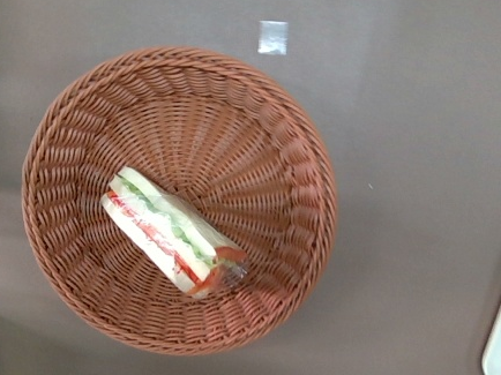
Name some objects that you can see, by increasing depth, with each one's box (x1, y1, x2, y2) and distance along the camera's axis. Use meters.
1. wrapped sandwich: [102, 167, 246, 299], 0.360 m
2. brown wicker basket: [23, 47, 336, 354], 0.437 m

